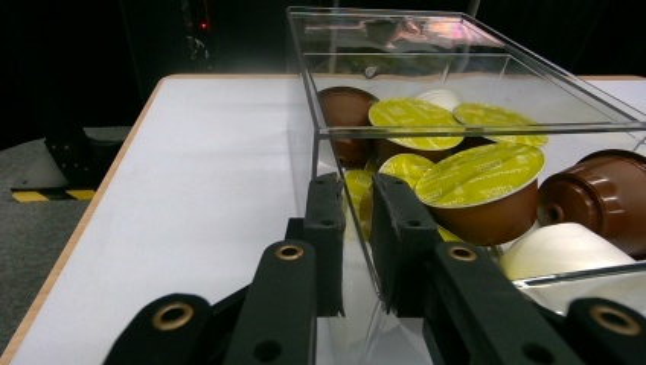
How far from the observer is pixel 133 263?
244mm

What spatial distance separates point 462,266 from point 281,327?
3.8 cm

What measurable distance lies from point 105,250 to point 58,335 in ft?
0.218

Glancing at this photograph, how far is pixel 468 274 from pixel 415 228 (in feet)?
0.053

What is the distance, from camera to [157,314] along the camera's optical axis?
57 mm

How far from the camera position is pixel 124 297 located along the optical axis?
224mm

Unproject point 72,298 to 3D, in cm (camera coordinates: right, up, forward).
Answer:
(-16.5, -7.6, 21.5)

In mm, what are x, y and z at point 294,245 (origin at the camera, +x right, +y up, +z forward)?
(-6, -14, 75)

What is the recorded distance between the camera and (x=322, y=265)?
0.081 m

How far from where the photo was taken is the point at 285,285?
0.062 m

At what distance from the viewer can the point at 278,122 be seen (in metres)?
0.449

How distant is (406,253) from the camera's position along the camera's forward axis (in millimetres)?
78

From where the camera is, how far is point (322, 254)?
82 mm

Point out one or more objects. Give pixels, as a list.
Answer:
- yellow-lidded capsule [479,189]
